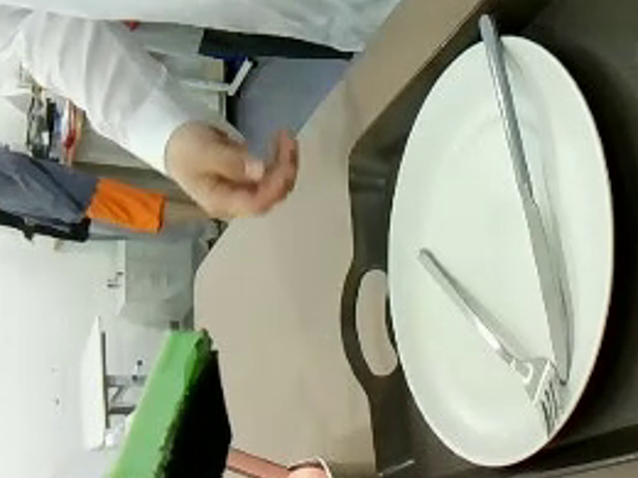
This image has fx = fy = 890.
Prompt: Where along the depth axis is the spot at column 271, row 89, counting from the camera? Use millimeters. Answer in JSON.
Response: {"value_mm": 4406}

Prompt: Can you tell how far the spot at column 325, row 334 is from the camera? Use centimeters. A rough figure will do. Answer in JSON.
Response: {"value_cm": 84}

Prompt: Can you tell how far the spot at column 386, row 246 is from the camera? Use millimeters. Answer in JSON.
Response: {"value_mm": 687}

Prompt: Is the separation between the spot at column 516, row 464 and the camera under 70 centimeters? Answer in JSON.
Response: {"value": true}

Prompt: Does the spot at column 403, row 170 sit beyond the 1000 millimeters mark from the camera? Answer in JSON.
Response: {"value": false}

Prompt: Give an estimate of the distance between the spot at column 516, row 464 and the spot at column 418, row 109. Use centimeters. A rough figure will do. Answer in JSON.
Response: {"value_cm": 27}

